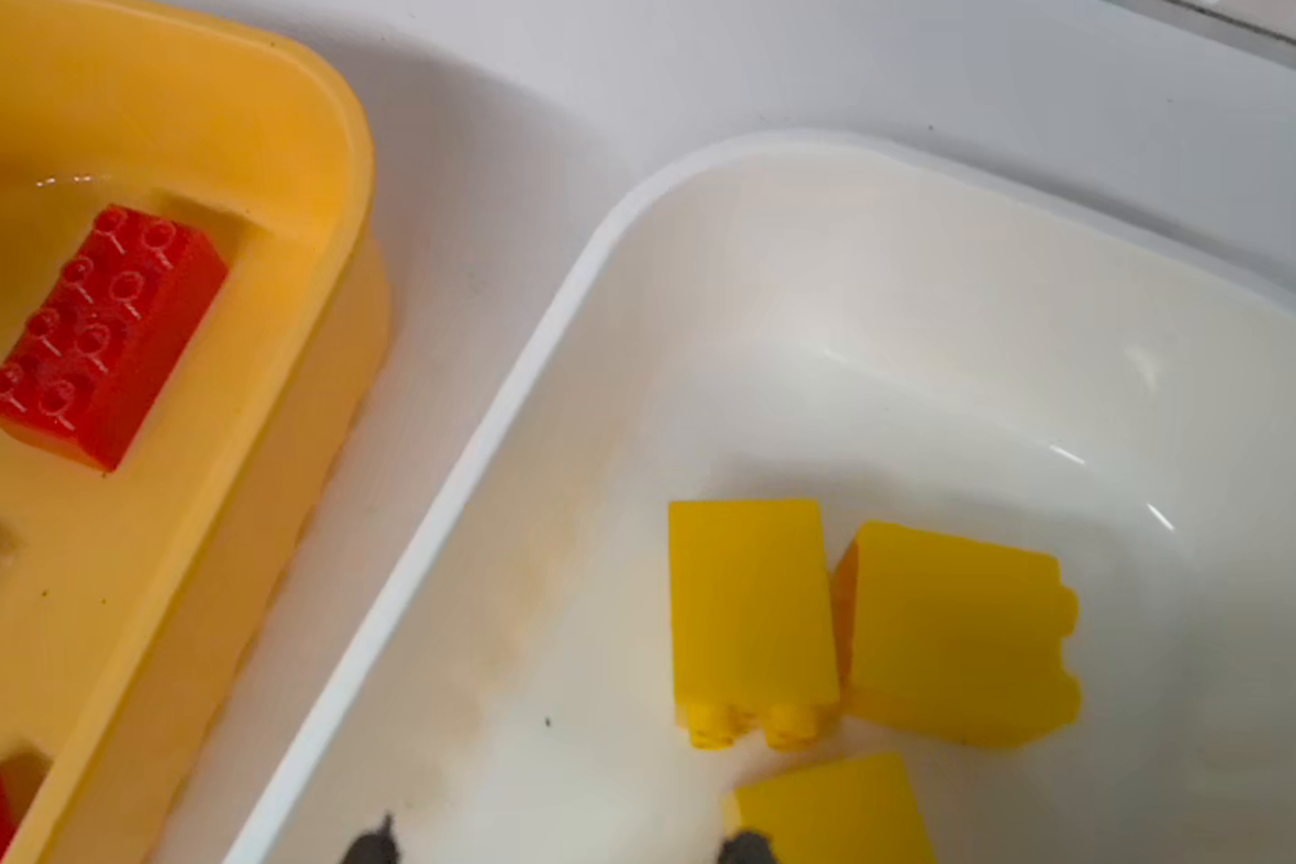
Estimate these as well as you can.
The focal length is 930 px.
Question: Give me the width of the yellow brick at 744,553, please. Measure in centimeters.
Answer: 3.1 cm

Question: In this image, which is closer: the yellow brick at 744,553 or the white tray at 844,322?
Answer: The yellow brick

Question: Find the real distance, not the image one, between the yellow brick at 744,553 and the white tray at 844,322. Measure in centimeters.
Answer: 7.0 cm

